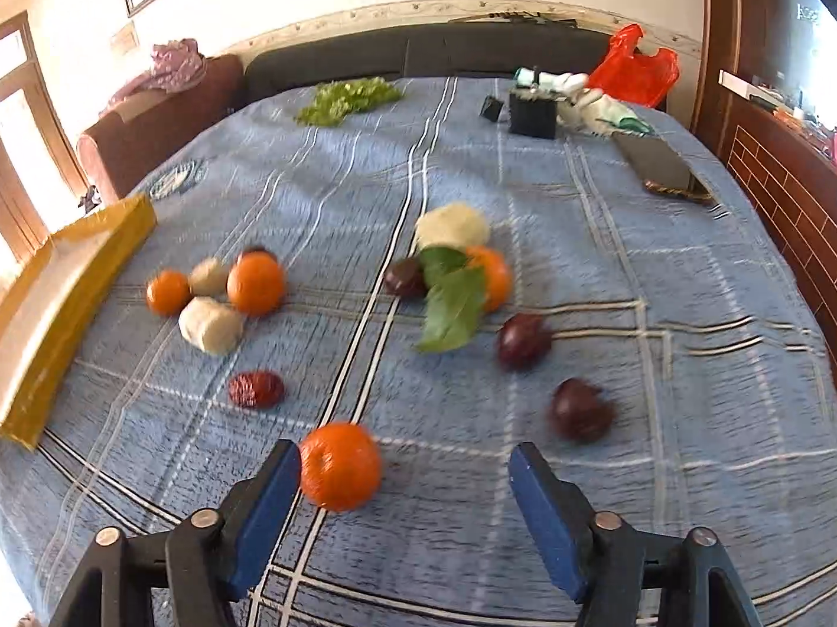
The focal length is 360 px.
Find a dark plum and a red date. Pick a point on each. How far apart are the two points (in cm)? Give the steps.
Dark plum: pixel (403, 277), depth ≈ 19.4 cm
Red date: pixel (256, 388), depth ≈ 16.8 cm
Offset in the image plane ≈ 9.3 cm
Depth offset = 19.4 - 16.8 = 2.6 cm
Distance = √(offset in the image plane² + depth offset²) = √(9.3² + 2.6²) = 9.7 cm
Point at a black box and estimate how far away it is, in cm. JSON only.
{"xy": [533, 113], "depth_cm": 31.4}
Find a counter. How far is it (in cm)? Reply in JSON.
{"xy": [468, 523], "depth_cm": 12.7}
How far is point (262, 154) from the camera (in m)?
0.396
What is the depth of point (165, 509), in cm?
14.1
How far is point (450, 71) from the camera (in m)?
1.097
